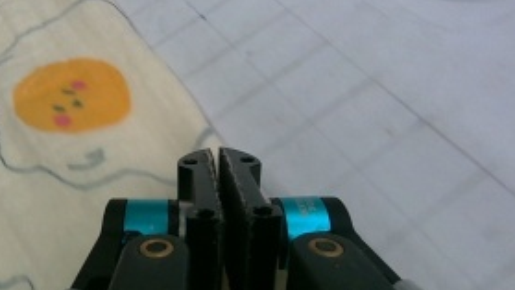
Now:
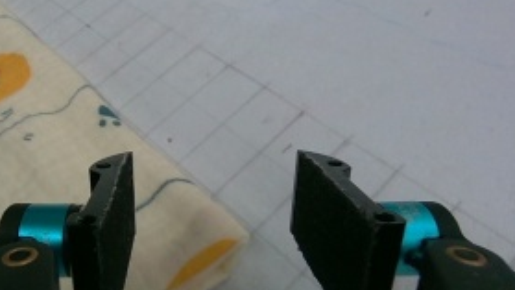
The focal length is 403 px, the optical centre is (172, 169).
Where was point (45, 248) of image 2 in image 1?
on the gripper
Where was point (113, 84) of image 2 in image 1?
[242, 120]
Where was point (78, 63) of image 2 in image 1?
[189, 77]
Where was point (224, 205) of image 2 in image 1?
out of view
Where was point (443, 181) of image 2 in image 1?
out of view
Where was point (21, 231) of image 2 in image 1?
on the gripper
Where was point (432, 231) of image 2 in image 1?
on the gripper
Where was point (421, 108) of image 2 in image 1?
out of view
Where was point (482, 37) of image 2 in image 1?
out of view
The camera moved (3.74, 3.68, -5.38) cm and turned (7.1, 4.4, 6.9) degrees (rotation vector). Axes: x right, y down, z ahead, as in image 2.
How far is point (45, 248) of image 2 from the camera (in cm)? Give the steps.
Same point in image 1: it moves with the camera, so can't triangulate
Depth ≈ 6.9 cm
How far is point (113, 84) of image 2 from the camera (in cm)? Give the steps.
Same point in image 1: (242, 120)
Lens distortion: small
Without the rotation = (242, 120) rotated by (-7.1, -4.4, -6.9) degrees = (207, 164)
Parallax in x = 207 − 113 = 94 px
Pixels from centre = 207 − 172 = 35 px
Depth = (focal length × move right − pixels from centre × move ahead) ÷ parallax = (403 × 3.74 − 35 × (-5.38)) ÷ 94 = (1507.22 − (-188.3)) ÷ 94 = 1695.52 ÷ 94 = 18.0 cm
